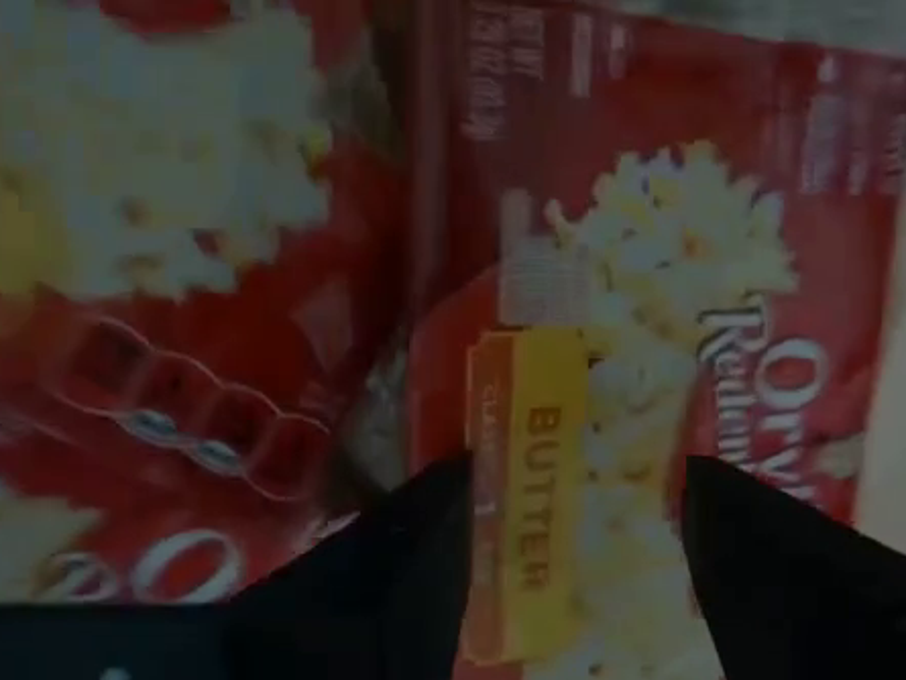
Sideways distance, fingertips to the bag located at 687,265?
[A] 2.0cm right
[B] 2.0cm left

A

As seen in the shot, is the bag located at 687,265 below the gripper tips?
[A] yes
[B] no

B

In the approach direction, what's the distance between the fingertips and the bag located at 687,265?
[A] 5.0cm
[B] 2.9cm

B

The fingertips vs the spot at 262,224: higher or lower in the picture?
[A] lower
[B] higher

A

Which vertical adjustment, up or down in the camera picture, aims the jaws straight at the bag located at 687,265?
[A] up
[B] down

A

